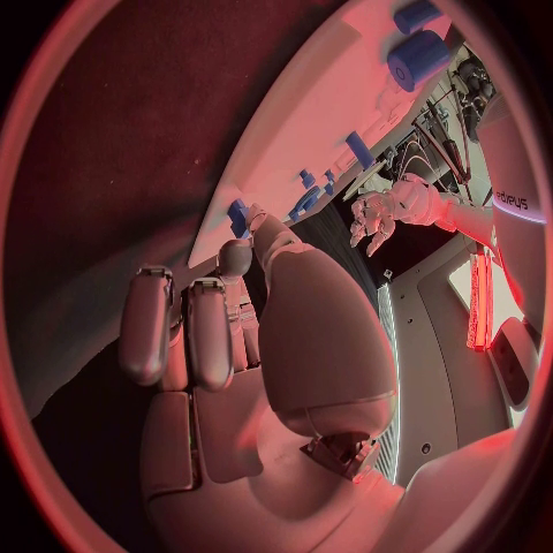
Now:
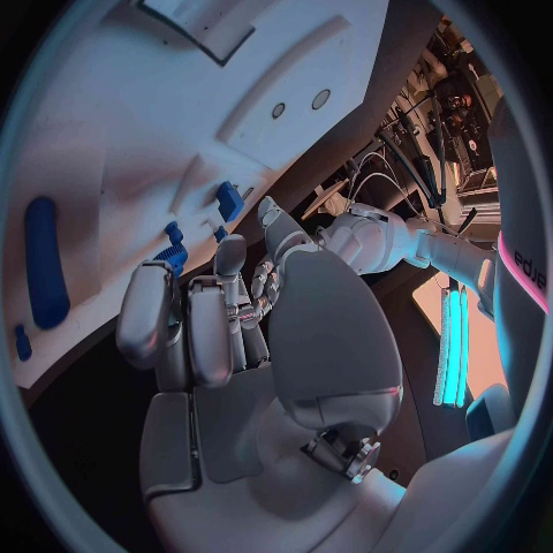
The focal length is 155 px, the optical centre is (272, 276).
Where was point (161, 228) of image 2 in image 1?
[325, 170]
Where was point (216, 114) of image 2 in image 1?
[367, 127]
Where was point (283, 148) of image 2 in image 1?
[373, 141]
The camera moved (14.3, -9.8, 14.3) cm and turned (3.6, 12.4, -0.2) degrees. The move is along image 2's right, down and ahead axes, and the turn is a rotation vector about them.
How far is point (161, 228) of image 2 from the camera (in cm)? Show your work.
Same point in image 1: (325, 170)
Lens distortion: too large to triangulate
Estimated depth ≈ 12.0 cm
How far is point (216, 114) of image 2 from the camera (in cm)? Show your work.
Same point in image 1: (367, 127)
Lens distortion: too large to triangulate
Estimated depth ≈ 7.1 cm
